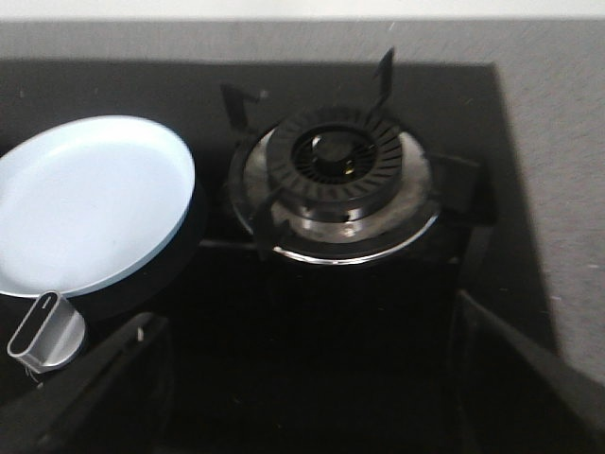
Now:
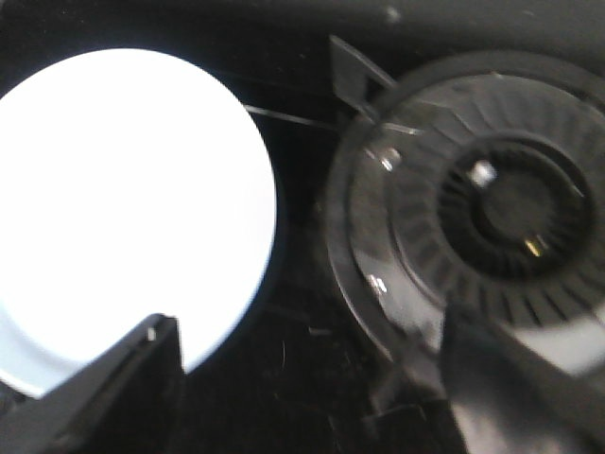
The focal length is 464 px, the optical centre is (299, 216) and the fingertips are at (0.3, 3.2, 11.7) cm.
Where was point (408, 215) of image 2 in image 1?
[274, 162]
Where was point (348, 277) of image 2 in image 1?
[245, 212]
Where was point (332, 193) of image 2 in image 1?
[232, 172]
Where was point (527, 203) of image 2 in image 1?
[339, 146]
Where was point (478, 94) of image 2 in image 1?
[307, 110]
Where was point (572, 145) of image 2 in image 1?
[359, 123]
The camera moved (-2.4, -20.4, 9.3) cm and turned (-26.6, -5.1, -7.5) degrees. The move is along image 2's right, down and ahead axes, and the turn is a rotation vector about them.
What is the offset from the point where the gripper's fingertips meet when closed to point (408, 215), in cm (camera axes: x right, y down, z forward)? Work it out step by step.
In image 1: (274, 162)
Lens distortion: small
Without the rotation = (274, 162) rotated by (26.6, 5.1, 7.5) degrees = (340, -88)
Parallax in y = -88 - 215 = -303 px
Pixels from centre = -88 - 216 = -304 px
Depth = (focal length × move down - pixels from centre × move ahead) / parallax = (464 × (-20.4) - (-304) × 9.3) / (-303) = (-9465.6 - (-2827.2)) / (-303) = -6638.4 / (-303) = 21.9 cm
Right of the camera = (x - centre x) × depth / focal length = (408 - 299) × 21.9 / 464 = 5.1 cm
Down from the camera = (y - centre y) × depth / focal length = (215 - 216) × 21.9 / 464 = 0.0 cm
From the fingertips = (right, down, depth) - fingertips = (5.1, 0.0, 21.9) - (0.3, 3.2, 11.7) = (4.8, -3.2, 10.2) cm
Between the fingers? no
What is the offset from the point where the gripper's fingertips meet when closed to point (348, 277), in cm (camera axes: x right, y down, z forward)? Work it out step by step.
In image 1: (245, 212)
Lens distortion: small
Without the rotation = (245, 212) rotated by (26.6, 5.1, 7.5) degrees = (300, -25)
Parallax in y = -25 - 277 = -302 px
Pixels from centre = -25 - 216 = -241 px
Depth = (focal length × move down - pixels from centre × move ahead) / parallax = (464 × (-20.4) - (-241) × 9.3) / (-302) = (-9465.6 - (-2241.3)) / (-302) = -7224.3 / (-302) = 23.9 cm
Right of the camera = (x - centre x) × depth / focal length = (348 - 299) × 23.9 / 464 = 2.5 cm
Down from the camera = (y - centre y) × depth / focal length = (277 - 216) × 23.9 / 464 = 3.1 cm
From the fingertips = (right, down, depth) - fingertips = (2.5, 3.1, 23.9) - (0.3, 3.2, 11.7) = (2.2, -0.1, 12.2) cm
Between the fingers? no
